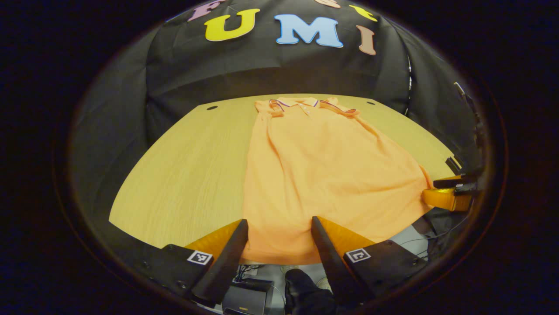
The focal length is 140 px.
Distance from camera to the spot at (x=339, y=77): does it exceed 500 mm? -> yes
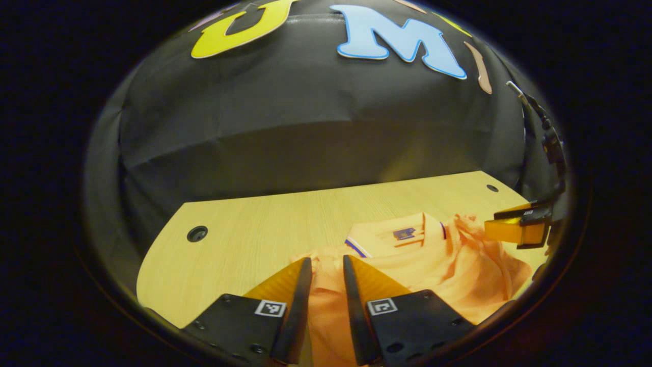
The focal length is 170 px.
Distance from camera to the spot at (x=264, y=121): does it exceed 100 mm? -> yes
